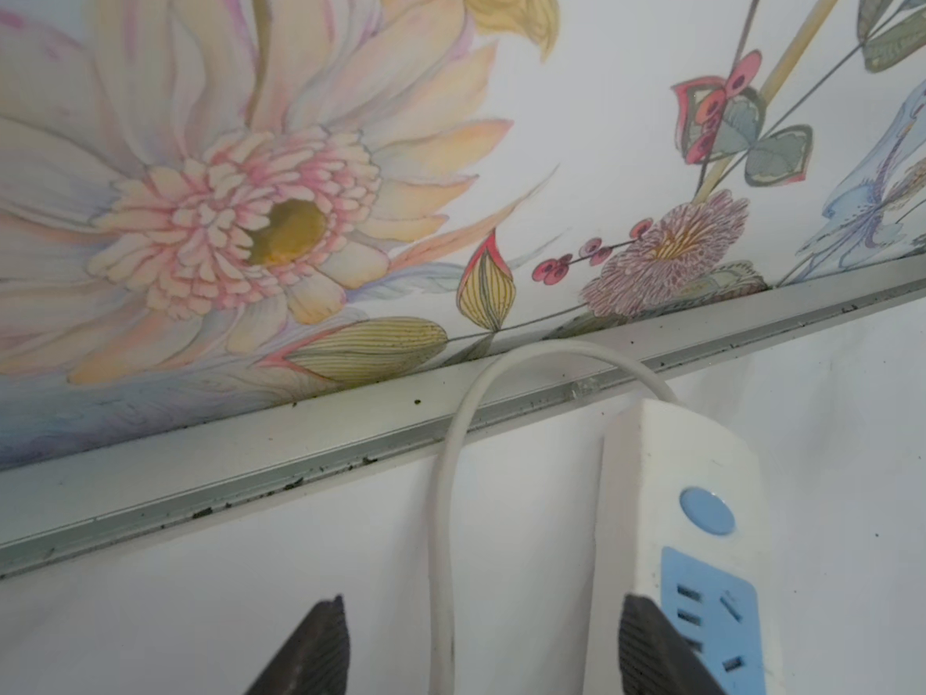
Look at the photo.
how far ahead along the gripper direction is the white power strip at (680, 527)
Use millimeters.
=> 56mm
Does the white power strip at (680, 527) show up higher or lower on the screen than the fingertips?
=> higher
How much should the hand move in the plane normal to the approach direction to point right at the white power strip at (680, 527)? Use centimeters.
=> 5.9cm to the right, then 3.5cm down
